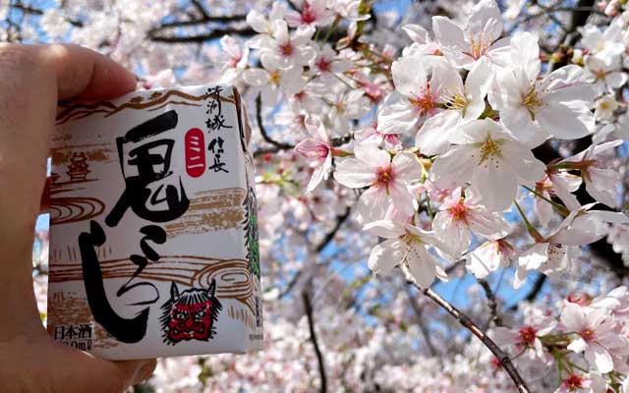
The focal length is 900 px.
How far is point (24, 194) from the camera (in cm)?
27.9
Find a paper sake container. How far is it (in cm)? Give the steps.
Pixel: (155, 225)
Opposite edges: (153, 91), (153, 357)
Apparent span = 357 − 91 = 266 px
Real span ≈ 9.2 cm
Distance from the camera = focal length × real span ÷ apparent span = 900 × 9.2 ÷ 266 = 31.1 cm
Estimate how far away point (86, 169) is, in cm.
32.0
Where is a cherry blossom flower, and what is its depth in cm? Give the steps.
Pixel: (486, 164)
Opposite edges: (440, 155), (543, 175)
Apparent span = √((543 − 440)² + (175 − 155)²) = 105 px
Real span ≈ 3.2 cm
Distance from the camera = focal length × real span ÷ apparent span = 900 × 3.2 ÷ 105 = 27.4 cm
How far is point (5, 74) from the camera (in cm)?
28.8
